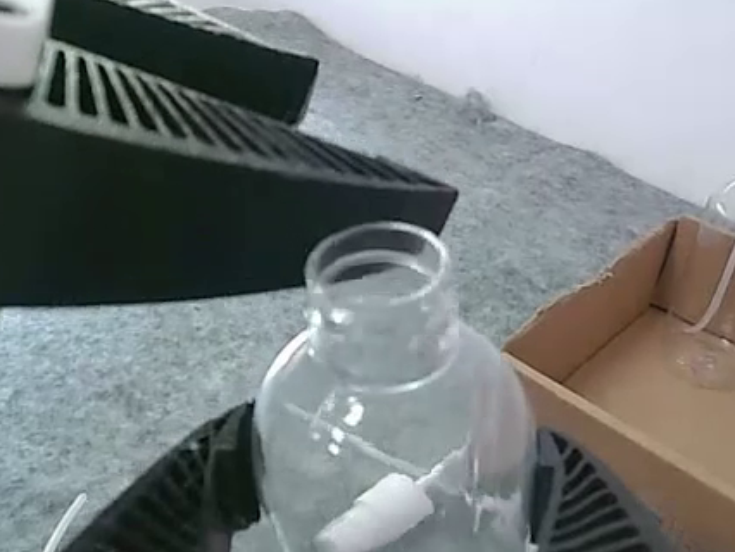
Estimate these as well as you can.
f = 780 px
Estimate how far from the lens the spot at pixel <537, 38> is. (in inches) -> approx. 20.7 inches
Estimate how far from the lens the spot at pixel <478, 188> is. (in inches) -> approx. 18.3 inches
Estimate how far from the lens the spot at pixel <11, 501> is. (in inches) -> approx. 10.3 inches
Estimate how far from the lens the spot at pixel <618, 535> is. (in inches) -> approx. 3.7 inches
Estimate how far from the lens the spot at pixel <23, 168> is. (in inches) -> approx. 3.0 inches
